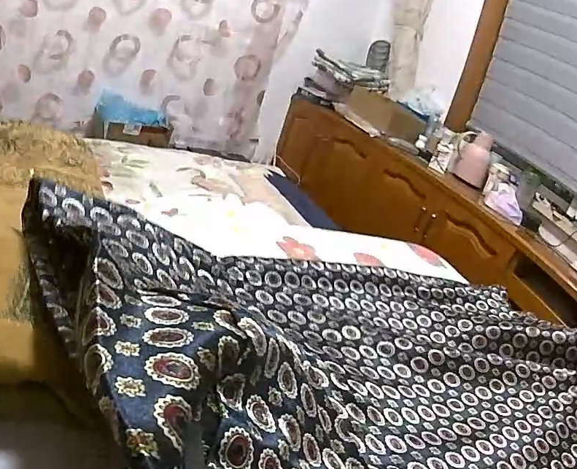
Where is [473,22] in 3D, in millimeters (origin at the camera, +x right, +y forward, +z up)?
(928, 1839, 1019)

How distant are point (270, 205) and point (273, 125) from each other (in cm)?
113.2

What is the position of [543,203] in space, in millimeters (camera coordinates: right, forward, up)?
(1043, 1615, 176)

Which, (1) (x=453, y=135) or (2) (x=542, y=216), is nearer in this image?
(2) (x=542, y=216)

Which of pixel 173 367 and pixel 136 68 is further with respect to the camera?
pixel 136 68

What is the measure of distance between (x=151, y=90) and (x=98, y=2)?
0.48 m

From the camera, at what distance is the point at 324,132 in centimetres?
212.3

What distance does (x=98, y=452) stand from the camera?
0.591ft

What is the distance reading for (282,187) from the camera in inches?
59.89

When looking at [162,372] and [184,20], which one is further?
[184,20]

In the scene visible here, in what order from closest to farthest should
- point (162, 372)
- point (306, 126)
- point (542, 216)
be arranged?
point (162, 372)
point (542, 216)
point (306, 126)

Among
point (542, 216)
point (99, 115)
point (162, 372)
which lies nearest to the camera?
point (162, 372)

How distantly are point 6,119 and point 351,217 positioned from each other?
154.6 centimetres

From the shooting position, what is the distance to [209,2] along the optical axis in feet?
6.07

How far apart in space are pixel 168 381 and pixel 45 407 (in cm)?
11.0

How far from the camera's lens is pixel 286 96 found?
2.30 metres

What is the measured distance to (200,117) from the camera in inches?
82.68

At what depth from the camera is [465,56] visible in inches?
74.94

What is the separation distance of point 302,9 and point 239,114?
642 mm

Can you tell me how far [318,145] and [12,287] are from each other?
2028mm

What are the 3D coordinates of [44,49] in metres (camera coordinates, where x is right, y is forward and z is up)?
(-0.951, 1.600, 0.837)

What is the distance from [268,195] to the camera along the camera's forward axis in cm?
140.2

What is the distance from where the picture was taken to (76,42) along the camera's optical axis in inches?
65.47
